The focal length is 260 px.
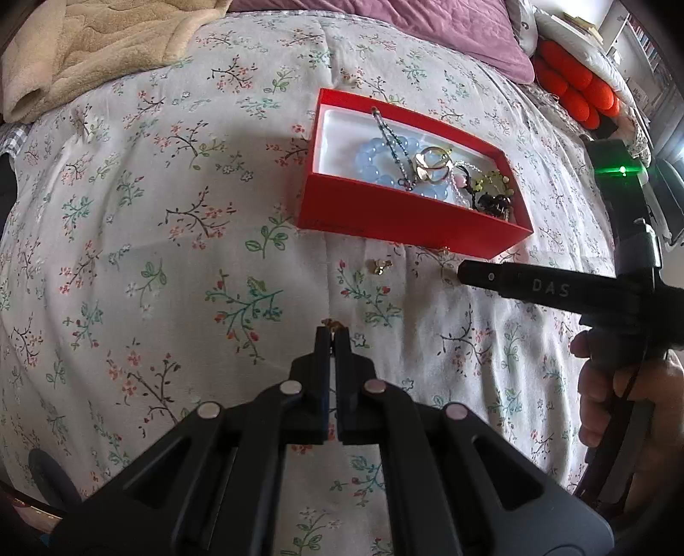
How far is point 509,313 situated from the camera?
0.628 ft

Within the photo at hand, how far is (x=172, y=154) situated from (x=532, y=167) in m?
0.453

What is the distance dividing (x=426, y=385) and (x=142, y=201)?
0.253m

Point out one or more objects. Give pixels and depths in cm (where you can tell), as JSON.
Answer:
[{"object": "small gold earring", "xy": [380, 265], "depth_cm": 18.2}, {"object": "red box", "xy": [406, 223], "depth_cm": 17.1}, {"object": "purple pillow", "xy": [384, 16]}, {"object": "beige blanket", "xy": [86, 51]}]

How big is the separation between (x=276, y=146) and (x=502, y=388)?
275mm

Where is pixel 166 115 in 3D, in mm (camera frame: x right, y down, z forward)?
(-176, -165, 205)

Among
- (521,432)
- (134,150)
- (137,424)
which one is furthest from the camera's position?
(134,150)

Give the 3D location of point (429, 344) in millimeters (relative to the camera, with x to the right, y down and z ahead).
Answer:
(69, 52, 169)

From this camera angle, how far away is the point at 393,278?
0.601 ft

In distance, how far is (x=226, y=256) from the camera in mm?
158

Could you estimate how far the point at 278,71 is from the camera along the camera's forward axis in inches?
9.21

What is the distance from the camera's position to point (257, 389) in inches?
5.35

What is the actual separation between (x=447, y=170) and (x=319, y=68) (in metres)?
0.197

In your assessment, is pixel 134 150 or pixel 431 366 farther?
pixel 134 150

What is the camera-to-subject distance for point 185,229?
0.160 m

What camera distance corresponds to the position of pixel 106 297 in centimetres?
13.7

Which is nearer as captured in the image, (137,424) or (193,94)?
(137,424)

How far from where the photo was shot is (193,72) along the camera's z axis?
0.697 ft
